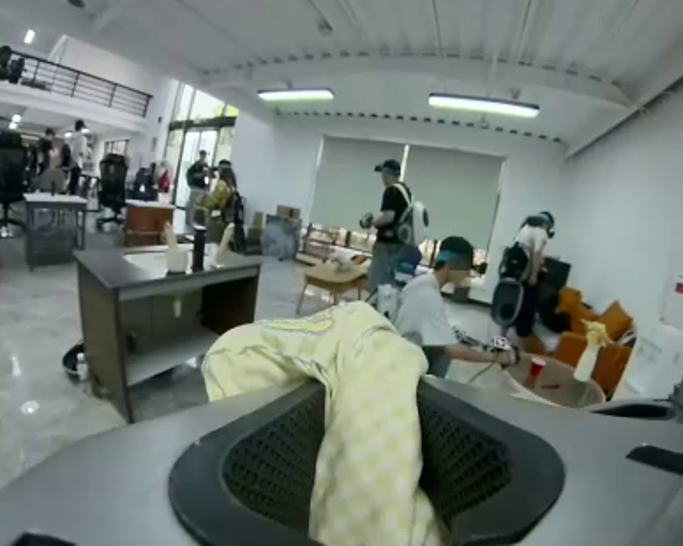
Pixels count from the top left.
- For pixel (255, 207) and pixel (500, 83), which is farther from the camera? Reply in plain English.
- Of pixel (255, 207) and pixel (500, 83), the more remote from the camera is pixel (255, 207).
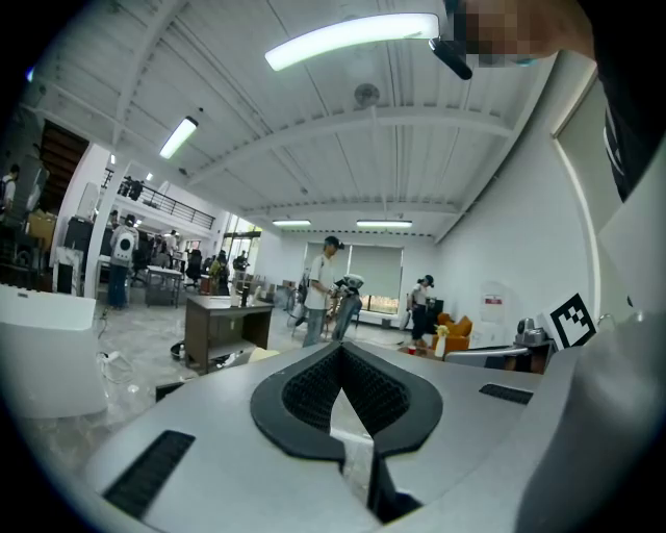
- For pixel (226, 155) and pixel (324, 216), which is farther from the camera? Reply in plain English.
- Of pixel (226, 155) and pixel (324, 216), the more remote from the camera is pixel (324, 216).
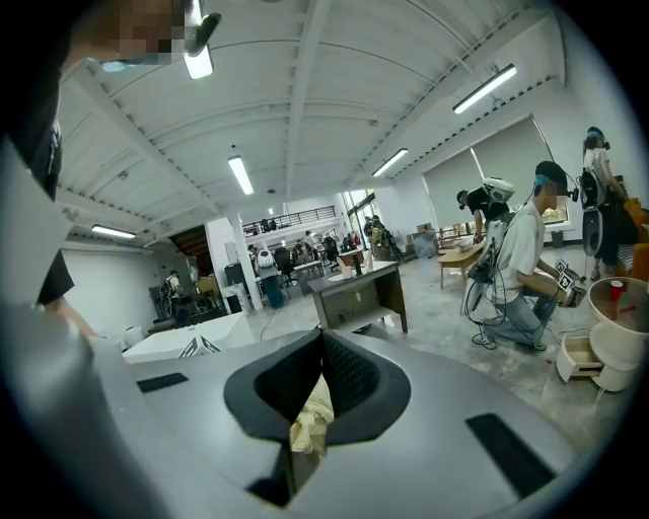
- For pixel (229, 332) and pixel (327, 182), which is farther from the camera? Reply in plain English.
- Of pixel (229, 332) and pixel (327, 182), the more remote from the camera is pixel (327, 182).
